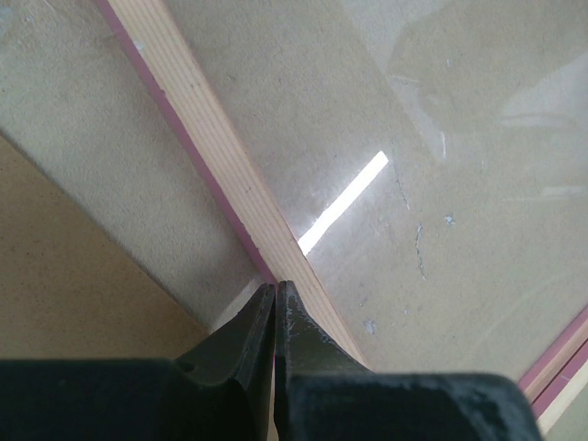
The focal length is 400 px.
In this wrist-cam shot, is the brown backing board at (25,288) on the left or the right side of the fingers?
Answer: left
